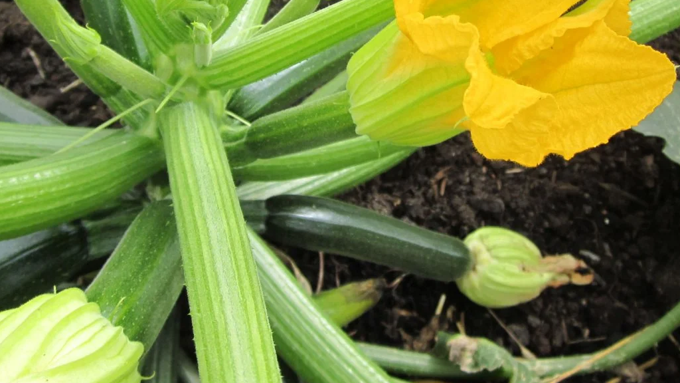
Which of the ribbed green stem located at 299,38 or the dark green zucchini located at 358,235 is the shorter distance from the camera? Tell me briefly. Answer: The ribbed green stem is closest.
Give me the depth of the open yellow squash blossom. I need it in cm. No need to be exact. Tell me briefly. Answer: It's about 50 cm away.
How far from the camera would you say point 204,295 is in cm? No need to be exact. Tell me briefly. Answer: I'd estimate 50 cm.
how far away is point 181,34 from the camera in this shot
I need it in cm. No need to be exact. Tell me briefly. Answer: Point 181,34 sits about 58 cm away.
